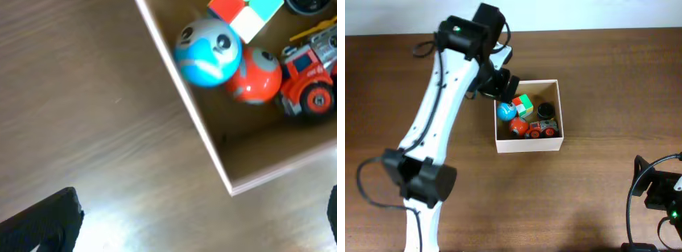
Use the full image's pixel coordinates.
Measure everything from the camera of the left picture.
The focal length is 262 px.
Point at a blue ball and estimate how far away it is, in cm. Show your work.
Location: (207, 49)
Opposite edges: (184, 28), (231, 75)
Span in the image = √((231 - 184)² + (75 - 28)²) = 66 px
Physical span ≈ 5.5 cm
Depth = focal length · physical span / span in the image = 262 · 5.5 / 66 = 21.8 cm
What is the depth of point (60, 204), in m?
0.082
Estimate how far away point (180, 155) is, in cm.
32.4
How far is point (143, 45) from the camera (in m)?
0.285
